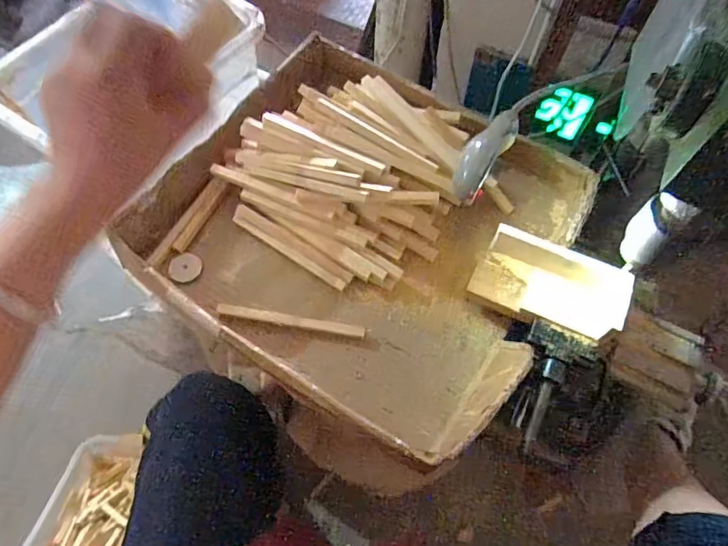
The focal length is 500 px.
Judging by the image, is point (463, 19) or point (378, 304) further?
point (463, 19)

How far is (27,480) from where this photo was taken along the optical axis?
41.06 inches

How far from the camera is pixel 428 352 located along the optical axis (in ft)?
1.752

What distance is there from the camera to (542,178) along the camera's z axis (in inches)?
24.39

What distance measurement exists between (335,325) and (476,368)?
15.7 cm

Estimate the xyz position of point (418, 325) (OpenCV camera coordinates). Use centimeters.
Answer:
(6.0, 5.8, 54.8)

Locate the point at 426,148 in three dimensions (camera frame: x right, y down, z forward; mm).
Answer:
(72, -144, 569)

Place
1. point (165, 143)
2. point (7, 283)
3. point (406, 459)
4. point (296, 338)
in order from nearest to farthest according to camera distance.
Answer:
point (7, 283)
point (165, 143)
point (406, 459)
point (296, 338)

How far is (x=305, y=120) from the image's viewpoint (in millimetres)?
599

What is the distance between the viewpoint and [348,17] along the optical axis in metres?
1.781

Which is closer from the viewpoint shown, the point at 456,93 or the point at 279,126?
the point at 279,126

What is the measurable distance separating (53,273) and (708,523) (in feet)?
1.804

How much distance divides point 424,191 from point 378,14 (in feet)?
2.173

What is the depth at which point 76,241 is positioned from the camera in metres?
0.337

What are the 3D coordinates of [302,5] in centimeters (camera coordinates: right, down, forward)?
(-22.0, -96.6, 178.7)

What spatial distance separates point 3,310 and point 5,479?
0.981m

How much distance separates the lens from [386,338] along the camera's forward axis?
53.8 centimetres

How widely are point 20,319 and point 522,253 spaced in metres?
0.450

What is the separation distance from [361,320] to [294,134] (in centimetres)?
22.8

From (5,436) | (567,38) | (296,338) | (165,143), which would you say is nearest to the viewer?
(165,143)

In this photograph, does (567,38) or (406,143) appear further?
(567,38)

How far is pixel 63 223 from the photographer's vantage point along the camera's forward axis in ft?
1.073

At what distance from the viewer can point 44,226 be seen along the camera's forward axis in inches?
12.62
